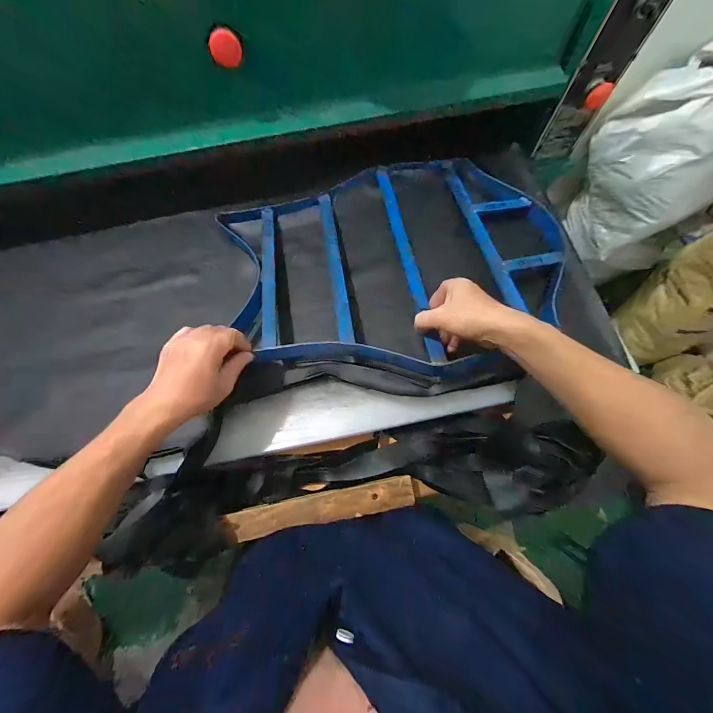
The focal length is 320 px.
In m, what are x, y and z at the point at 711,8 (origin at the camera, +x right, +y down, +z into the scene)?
(1.120, -1.097, 1.004)

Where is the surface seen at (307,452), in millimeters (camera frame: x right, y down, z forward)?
(-73, 143, 474)

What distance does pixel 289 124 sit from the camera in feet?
1.67

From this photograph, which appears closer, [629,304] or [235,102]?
[235,102]

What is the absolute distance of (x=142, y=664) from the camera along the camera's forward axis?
326 mm

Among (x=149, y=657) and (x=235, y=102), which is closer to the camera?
(x=149, y=657)

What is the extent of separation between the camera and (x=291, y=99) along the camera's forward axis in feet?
1.60

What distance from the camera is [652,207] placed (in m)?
1.12

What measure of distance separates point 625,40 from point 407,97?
32.6cm

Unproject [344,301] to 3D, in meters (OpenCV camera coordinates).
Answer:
(-0.018, -0.077, 0.449)

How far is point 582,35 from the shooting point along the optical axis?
0.47m

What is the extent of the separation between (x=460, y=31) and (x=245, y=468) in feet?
2.25

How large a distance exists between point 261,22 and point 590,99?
533 mm

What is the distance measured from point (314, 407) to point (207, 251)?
30.5 cm

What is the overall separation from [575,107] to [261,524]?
83.8cm

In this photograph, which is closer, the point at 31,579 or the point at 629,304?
the point at 31,579

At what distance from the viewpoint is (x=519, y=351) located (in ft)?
1.11

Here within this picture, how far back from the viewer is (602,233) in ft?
4.15

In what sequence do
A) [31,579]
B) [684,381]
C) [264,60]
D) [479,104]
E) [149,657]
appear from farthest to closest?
[684,381] → [479,104] → [264,60] → [149,657] → [31,579]

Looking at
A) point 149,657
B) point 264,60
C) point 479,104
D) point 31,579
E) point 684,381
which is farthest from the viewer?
point 684,381

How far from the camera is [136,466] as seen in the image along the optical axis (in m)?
0.31

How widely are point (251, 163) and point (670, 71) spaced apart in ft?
4.39

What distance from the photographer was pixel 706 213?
3.888 ft
